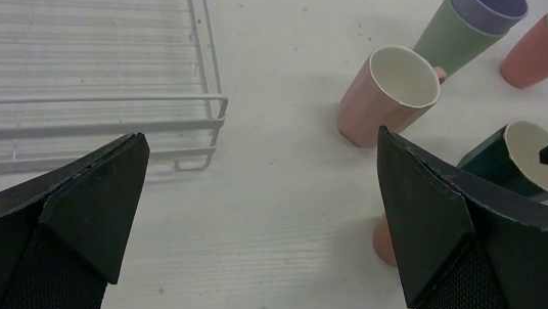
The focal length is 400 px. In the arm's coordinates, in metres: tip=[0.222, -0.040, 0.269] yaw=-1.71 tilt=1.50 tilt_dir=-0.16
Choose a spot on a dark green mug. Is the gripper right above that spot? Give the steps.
Dark green mug: pixel (514, 155)
Spot straight below the gripper: (189, 299)
Offset right in the picture ≈ 0.302 m
Offset up in the picture ≈ 0.129 m
Picture right, in the arm's axes = (cos(yaw), sin(yaw)) = (cos(-1.71), sin(-1.71)) = (-0.139, -0.990)
Picture up, in the arm's axes = (-sin(yaw), cos(yaw)) = (0.990, -0.139)
Move = offset right × picture right + offset up × picture up = 0.302 × (-0.139, -0.990) + 0.129 × (0.990, -0.139) = (0.086, -0.317) m
New position = tip + move = (0.222, -0.040) + (0.086, -0.317) = (0.308, -0.357) m
Distance to move = √(0.086² + (-0.317)²) = 0.328 m
Lined up (within 0.02 m)? 0.328 ≥ 0.02, so no
